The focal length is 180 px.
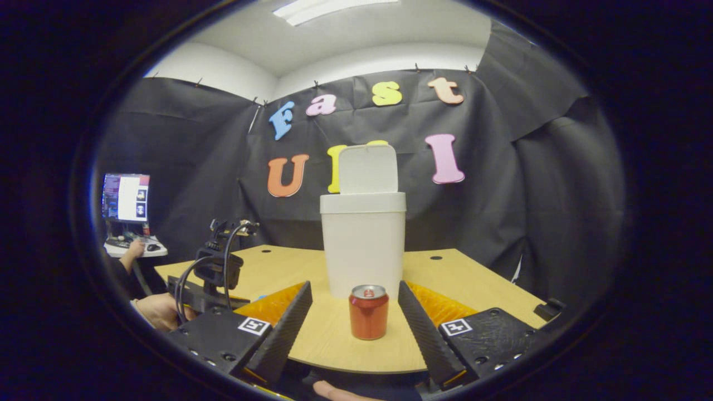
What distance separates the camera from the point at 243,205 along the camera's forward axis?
1066 millimetres

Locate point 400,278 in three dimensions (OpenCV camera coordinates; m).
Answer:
(0.100, 0.193, 0.384)

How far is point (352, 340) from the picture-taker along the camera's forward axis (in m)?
0.232

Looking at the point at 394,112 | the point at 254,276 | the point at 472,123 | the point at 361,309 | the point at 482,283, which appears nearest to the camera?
the point at 361,309

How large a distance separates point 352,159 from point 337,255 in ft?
1.153

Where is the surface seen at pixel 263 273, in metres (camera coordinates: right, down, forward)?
(-0.351, 0.277, 0.543)

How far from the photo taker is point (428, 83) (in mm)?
808

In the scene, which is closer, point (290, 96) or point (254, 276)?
point (254, 276)

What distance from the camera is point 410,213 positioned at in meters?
0.832

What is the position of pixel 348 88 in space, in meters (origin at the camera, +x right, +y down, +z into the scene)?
(-0.074, -0.962, 1.009)

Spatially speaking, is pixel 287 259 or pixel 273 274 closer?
pixel 273 274

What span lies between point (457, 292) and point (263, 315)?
0.474 m

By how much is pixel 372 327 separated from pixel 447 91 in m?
1.264

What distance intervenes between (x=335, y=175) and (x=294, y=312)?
90.9 centimetres

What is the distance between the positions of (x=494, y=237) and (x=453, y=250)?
24.0 cm

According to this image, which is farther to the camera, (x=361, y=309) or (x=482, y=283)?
(x=482, y=283)

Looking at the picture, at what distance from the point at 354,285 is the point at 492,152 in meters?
0.936

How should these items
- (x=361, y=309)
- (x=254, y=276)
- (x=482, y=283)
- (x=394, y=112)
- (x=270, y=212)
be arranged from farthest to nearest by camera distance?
(x=270, y=212)
(x=394, y=112)
(x=254, y=276)
(x=482, y=283)
(x=361, y=309)

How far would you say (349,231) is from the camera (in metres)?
0.385

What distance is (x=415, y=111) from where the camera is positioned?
851 mm

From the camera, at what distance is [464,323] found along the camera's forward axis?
6.0 centimetres

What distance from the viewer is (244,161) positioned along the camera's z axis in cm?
109.7

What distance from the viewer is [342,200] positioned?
385mm
